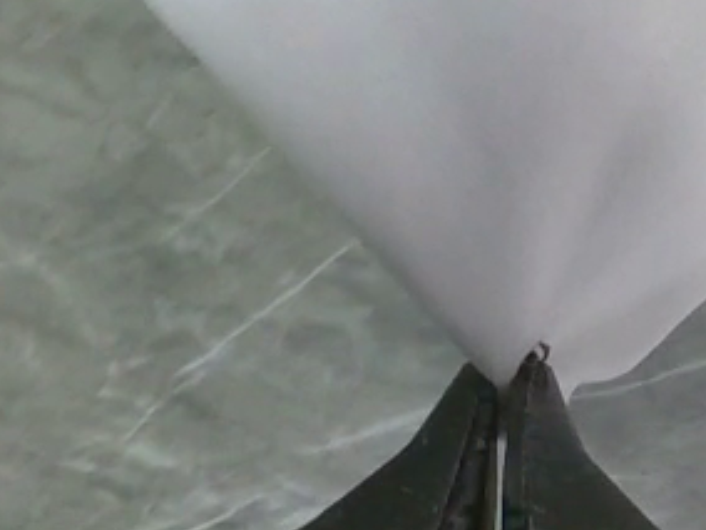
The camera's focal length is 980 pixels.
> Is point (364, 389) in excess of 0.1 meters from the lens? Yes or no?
yes
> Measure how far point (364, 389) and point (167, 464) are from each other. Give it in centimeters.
4.1 centimeters or so.
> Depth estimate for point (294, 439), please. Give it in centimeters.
19.8 centimeters, roughly.
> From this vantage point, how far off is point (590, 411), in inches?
Point (590, 411) sits about 8.0 inches away.
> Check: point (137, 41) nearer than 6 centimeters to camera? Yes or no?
no
